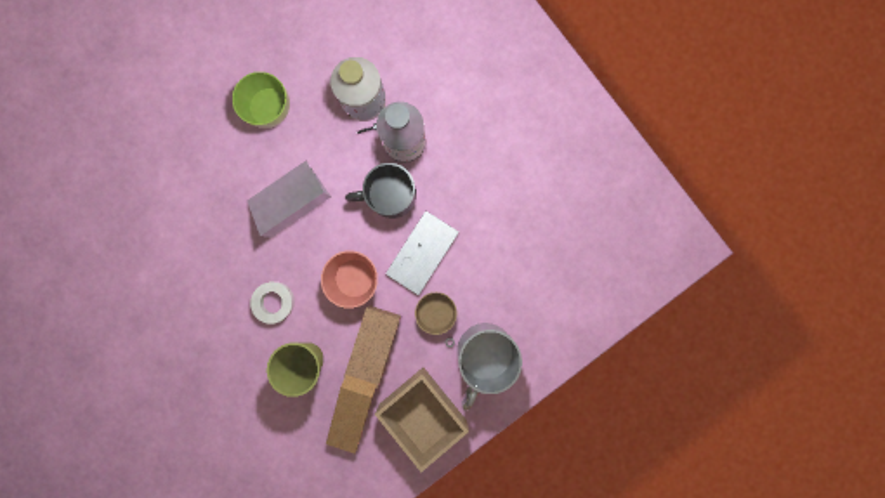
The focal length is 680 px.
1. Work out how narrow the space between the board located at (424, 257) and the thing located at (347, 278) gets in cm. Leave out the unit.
1.5
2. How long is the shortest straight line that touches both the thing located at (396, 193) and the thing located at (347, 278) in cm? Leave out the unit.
6.0
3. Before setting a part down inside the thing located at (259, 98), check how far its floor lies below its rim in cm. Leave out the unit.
5.6
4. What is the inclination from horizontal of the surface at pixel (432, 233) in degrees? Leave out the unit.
0
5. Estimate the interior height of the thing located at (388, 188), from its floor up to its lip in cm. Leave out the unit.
7.3
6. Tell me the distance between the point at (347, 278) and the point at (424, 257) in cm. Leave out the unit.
11.7
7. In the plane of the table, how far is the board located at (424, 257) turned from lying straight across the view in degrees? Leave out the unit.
57
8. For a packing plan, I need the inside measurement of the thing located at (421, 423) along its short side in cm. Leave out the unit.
7.3
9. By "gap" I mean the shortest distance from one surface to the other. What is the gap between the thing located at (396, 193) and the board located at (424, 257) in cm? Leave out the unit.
2.0
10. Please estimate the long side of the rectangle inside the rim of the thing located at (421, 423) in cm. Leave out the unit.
8.9
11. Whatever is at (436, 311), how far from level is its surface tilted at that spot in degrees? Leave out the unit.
0
